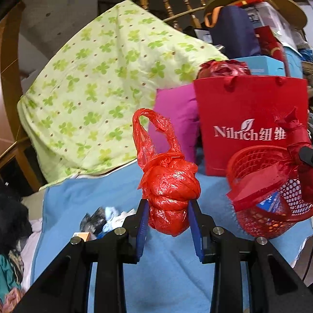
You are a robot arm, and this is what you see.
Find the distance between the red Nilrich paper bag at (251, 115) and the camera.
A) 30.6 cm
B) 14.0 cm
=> A
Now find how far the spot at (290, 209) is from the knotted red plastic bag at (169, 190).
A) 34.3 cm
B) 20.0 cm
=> A
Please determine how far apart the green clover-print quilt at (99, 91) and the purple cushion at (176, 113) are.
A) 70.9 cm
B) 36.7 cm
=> A
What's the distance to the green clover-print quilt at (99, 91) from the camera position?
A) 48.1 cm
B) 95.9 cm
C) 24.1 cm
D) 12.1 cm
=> B
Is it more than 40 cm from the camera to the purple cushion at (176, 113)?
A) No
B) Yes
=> B
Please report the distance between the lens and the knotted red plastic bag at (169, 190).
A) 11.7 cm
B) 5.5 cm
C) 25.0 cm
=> A
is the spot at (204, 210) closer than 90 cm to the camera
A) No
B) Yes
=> B
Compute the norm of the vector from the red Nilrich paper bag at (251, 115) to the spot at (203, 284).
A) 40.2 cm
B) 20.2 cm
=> A
